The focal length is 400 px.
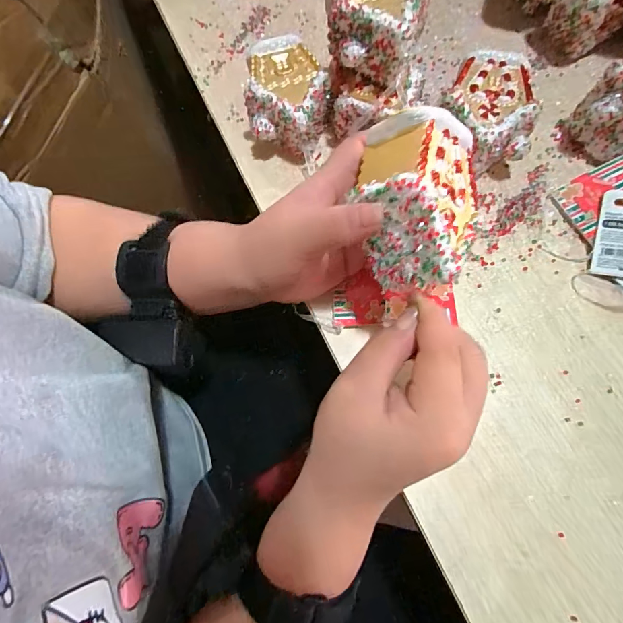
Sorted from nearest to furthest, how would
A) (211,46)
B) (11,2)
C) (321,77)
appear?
(321,77)
(211,46)
(11,2)

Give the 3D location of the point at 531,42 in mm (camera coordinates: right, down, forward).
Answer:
(196, -241, 335)

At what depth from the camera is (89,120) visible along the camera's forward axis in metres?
0.562

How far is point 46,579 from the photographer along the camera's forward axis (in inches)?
7.60

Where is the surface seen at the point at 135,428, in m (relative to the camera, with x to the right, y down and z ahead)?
(-0.107, 0.070, 0.250)

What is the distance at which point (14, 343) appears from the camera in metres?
0.210

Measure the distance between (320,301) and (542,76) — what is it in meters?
0.277

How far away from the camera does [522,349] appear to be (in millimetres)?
256

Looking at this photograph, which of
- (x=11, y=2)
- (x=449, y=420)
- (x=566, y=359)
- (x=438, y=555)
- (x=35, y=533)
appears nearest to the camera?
(x=449, y=420)

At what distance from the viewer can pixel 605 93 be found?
0.865 ft

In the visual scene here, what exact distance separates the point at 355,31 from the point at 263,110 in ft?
0.267

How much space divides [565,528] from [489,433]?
2.41 inches

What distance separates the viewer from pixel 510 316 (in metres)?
0.263

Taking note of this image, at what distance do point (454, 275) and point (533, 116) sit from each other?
0.166 meters

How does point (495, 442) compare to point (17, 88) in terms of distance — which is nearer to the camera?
point (495, 442)

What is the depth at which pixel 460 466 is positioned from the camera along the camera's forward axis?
23.8 cm

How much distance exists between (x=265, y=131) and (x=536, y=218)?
209 mm

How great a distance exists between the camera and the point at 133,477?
236mm

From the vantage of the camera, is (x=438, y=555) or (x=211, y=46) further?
(x=211, y=46)

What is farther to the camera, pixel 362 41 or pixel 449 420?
pixel 362 41

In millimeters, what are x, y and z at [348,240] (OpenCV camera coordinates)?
(18, -35, 191)

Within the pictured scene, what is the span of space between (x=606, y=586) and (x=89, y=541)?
272 mm

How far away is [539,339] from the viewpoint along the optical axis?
10.13 inches
